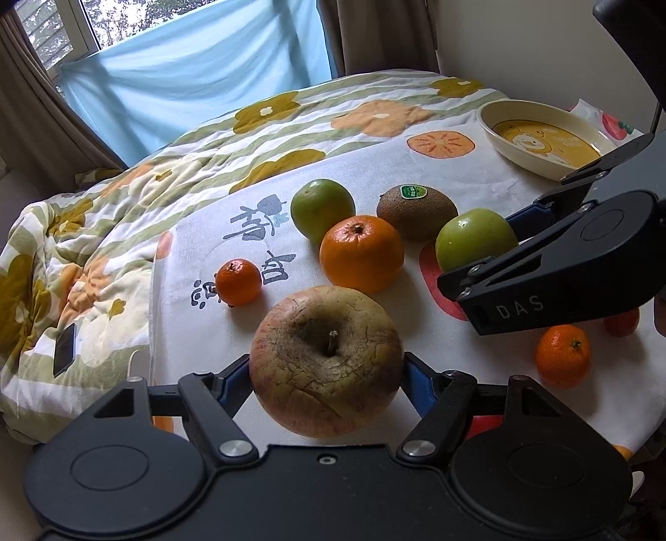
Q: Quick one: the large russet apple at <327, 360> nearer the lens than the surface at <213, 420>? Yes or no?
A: No
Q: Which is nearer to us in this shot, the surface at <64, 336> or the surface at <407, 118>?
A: The surface at <64, 336>
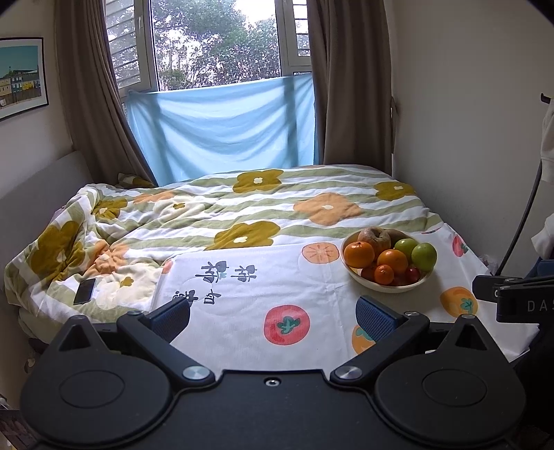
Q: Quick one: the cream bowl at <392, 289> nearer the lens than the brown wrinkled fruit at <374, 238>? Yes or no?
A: Yes
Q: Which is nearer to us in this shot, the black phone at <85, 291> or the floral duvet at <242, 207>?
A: The black phone
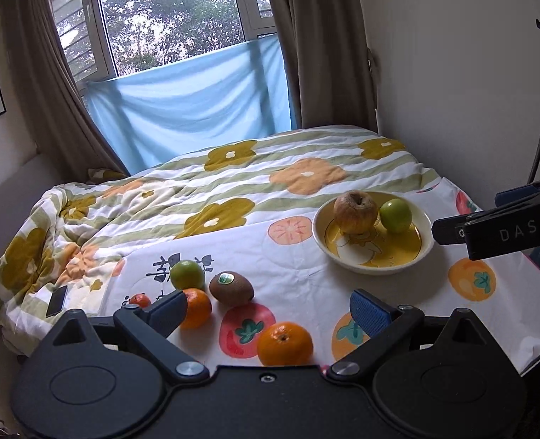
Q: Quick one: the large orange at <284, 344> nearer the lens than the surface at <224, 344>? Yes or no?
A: Yes
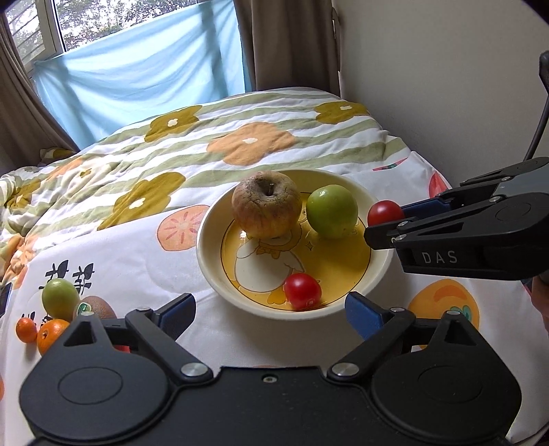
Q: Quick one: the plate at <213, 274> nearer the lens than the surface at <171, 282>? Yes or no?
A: Yes
